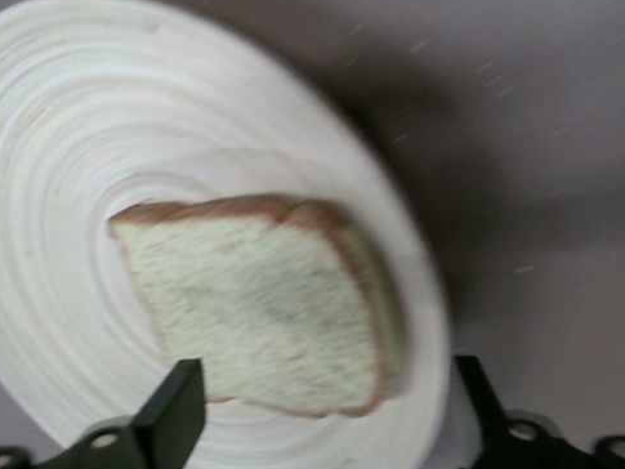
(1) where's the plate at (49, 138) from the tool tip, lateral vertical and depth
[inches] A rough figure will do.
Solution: 6 inches to the left, 3 inches up, 4 inches forward
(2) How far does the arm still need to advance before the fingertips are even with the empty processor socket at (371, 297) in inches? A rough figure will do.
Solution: I can't find the empty processor socket in this picture.
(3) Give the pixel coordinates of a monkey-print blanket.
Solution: I can't find the monkey-print blanket in this picture.
